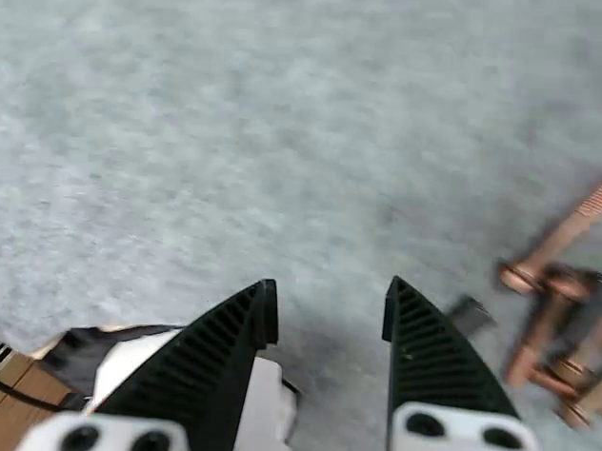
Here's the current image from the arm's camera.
Q: From where this photo was taken, how far away is pixel (160,284) in cm? A rough figure will do. Say it as you would aloud.
A: Twenty-two centimetres.
Q: Estimate depth: the bolts at (552,312). [cm] A rough figure will do. Say it as you would aloud.
A: Twenty-three centimetres.
Q: Tell me if pixel (295,153) is beyond 10 centimetres from the camera. Yes or no?
A: Yes.
Q: What distance is pixel (214,274) from the camera at in cm? A rough figure will do. Say it as you would aloud.
A: Twenty-two centimetres.
Q: please estimate depth for pixel (257,136)
[cm] A rough figure will do. Say it as you would aloud.
A: Twenty centimetres.
Q: Which one is closer to the lens, pixel (216,381) or pixel (194,160), in this image?
A: Pixel (216,381).
Q: Estimate how far from the lens pixel (267,183) is. [cm] A rough figure will do. Say it as you would aloud.
A: Twenty centimetres.
